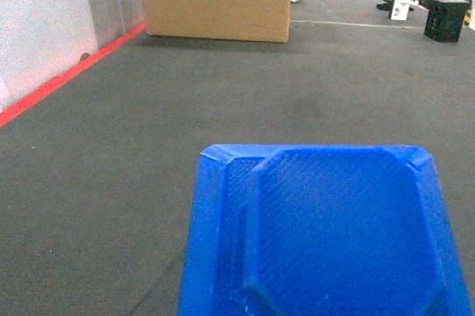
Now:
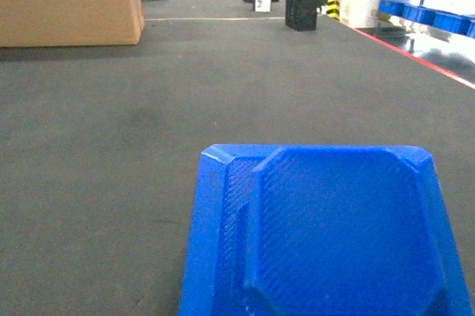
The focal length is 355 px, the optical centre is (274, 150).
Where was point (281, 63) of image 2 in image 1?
[425, 71]
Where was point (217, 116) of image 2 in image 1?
[371, 114]
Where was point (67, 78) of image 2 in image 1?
[235, 66]
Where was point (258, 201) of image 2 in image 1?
moved
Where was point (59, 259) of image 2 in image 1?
hidden
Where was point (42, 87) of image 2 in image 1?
[217, 72]
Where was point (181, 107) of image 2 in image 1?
[336, 102]
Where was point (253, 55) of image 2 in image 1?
[396, 61]
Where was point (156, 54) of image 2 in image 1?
[305, 53]
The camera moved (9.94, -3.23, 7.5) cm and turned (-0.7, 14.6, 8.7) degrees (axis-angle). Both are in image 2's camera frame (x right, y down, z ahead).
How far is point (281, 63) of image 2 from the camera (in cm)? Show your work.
Same point in image 1: (425, 71)
Lens distortion: small
Without the rotation = (425, 71) rotated by (0.7, -14.6, -8.7) degrees = (315, 58)
Disparity in x = 315 - 281 = 34 px
Pixels from centre = 315 - 274 = 41 px
Depth = (focal length × move right - pixels from centre × move ahead) / disparity = (355 × 9.94 - 41 × 7.5) / 34 = (3528.7 - 307.5) / 34 = 3221.2 / 34 = 94.7 cm
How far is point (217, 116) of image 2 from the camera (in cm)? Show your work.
Same point in image 1: (371, 114)
Lens distortion: small
Without the rotation = (371, 114) rotated by (0.7, -14.6, -8.7) degrees = (272, 104)
Disparity in x = 272 - 217 = 55 px
Pixels from centre = 272 - 274 = -2 px
Depth = (focal length × move right - pixels from centre × move ahead) / disparity = (355 × 9.94 - (-2) × 7.5) / 55 = (3528.7 - (-15)) / 55 = 3543.7 / 55 = 64.4 cm
